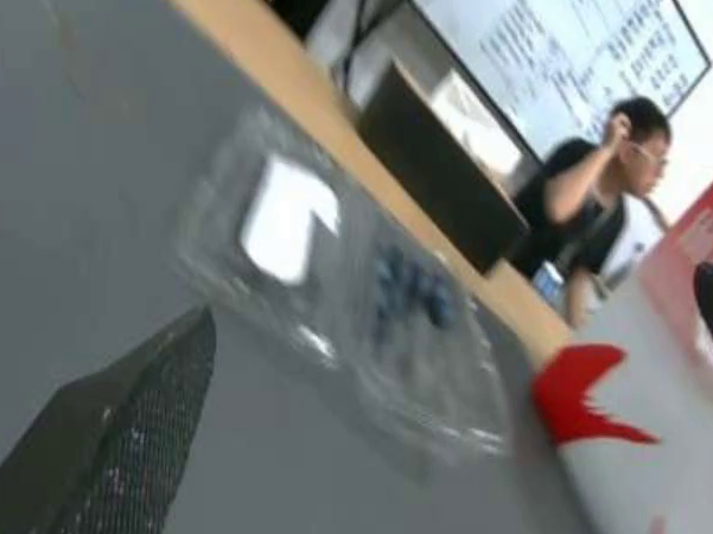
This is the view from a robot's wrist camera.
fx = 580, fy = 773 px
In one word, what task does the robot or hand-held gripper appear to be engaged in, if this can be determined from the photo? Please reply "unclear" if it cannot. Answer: Unclear
is point (567,183) further away than 5 m from cam Answer: no
What's the depth to the spot at (688,463)? Answer: 0.448 m
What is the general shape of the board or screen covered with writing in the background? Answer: The board or screen appears to be rectangular.
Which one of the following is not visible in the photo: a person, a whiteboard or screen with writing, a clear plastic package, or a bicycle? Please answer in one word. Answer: Bicycle
depth of point (414,52) relative to point (704,482), how much more Answer: 2.342 m
